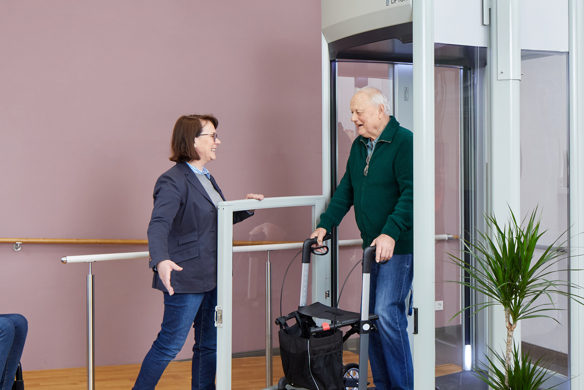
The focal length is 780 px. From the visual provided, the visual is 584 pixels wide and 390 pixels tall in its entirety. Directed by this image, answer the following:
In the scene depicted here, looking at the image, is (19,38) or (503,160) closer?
(503,160)

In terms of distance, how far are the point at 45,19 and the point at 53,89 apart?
40cm

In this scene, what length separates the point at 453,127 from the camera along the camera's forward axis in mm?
3410

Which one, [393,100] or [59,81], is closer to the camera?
[393,100]

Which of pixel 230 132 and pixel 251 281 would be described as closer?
pixel 251 281

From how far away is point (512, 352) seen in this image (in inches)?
123

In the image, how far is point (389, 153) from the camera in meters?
3.44

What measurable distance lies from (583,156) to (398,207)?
91 cm

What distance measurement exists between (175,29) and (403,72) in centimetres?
179

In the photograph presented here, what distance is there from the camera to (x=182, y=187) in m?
3.41

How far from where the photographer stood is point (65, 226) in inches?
177

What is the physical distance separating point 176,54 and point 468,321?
7.89ft

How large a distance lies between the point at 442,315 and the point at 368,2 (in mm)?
1409

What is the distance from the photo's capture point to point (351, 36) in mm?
3568

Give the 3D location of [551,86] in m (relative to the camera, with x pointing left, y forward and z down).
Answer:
(-1.17, 3.50, -0.49)

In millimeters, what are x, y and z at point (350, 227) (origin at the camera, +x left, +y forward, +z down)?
(-284, 3807, 157)

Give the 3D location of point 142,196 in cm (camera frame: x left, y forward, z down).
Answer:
(91, 469, 1)

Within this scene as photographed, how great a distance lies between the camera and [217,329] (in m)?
3.40

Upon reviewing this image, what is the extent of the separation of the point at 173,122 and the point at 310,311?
6.18 ft

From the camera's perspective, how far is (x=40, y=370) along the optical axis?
4.48 m

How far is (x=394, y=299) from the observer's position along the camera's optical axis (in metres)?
3.46
